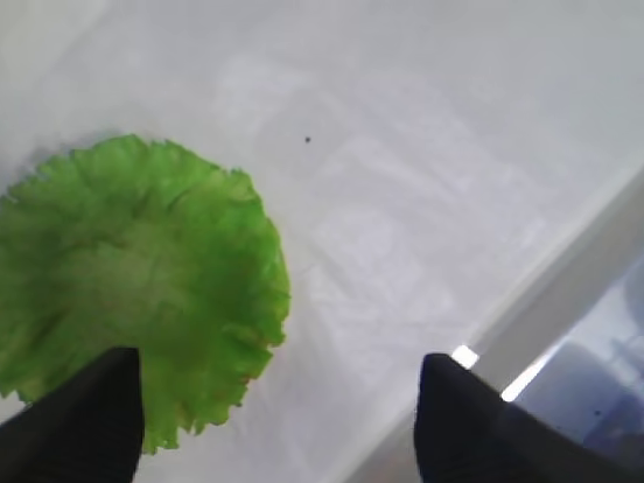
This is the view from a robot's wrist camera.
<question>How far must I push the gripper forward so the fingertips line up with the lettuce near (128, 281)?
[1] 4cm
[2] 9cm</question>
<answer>2</answer>
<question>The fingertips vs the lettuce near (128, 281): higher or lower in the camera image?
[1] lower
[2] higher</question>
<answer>1</answer>
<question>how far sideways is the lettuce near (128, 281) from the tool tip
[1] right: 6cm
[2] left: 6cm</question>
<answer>2</answer>
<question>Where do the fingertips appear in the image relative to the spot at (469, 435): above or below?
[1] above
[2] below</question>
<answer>1</answer>
